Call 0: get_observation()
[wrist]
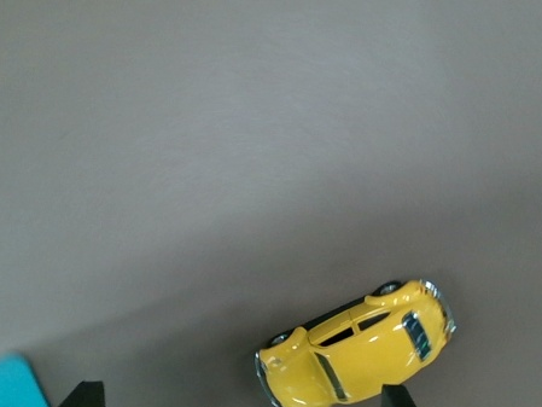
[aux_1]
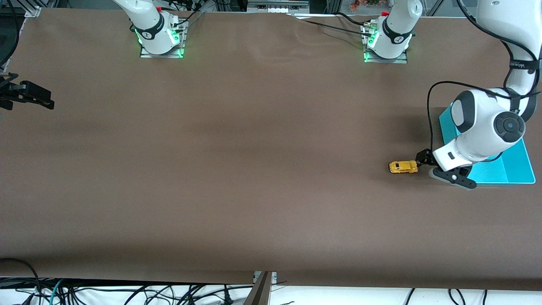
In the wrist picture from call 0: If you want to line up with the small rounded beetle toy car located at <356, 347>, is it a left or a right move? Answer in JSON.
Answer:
{"answer": "right"}
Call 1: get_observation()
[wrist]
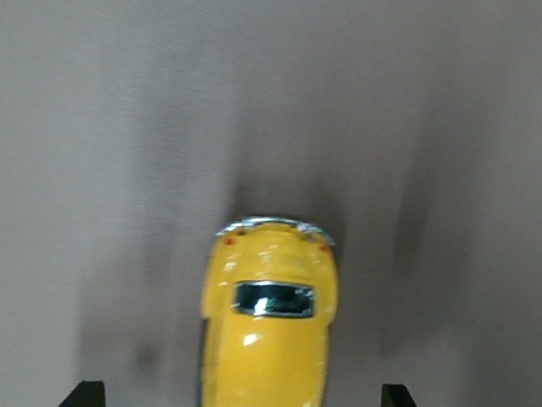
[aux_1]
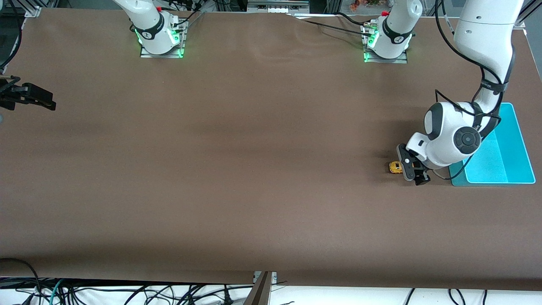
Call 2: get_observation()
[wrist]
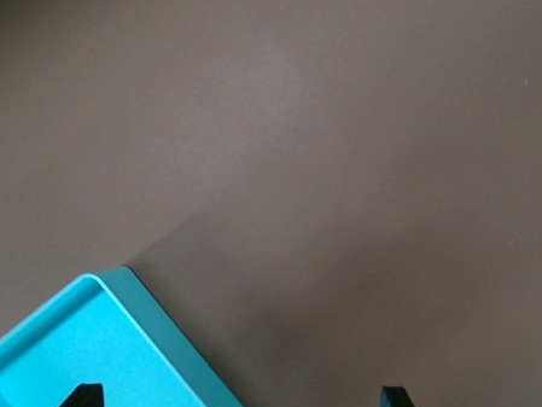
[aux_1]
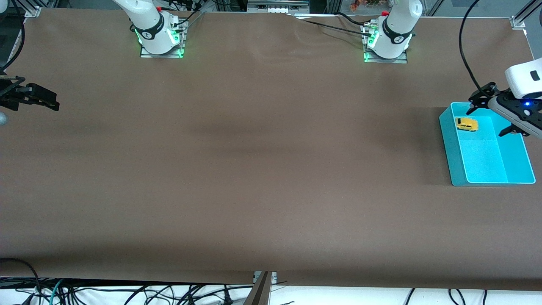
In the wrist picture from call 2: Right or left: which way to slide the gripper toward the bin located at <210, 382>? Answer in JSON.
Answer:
{"answer": "left"}
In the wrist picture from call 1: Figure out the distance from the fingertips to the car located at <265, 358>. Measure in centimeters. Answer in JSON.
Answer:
{"answer_cm": 3.0}
